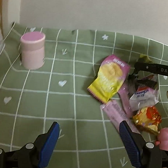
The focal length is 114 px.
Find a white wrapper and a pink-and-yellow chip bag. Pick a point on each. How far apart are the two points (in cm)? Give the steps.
White wrapper: pixel (144, 96), depth ≈ 19.5 cm
Pink-and-yellow chip bag: pixel (108, 78), depth ≈ 23.3 cm
Offset in the image plane ≈ 7.3 cm
Depth offset = 23.3 − 19.5 = 3.8 cm
Distance = √(offset in the image plane² + depth offset²) = √(7.3² + 3.8²) = 8.2 cm
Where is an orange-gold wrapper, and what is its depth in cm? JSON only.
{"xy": [147, 119], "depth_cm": 19.4}
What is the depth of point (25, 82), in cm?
19.0
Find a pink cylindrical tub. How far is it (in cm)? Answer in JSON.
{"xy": [32, 50], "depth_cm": 18.0}
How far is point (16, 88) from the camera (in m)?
0.176
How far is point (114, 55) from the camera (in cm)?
27.1
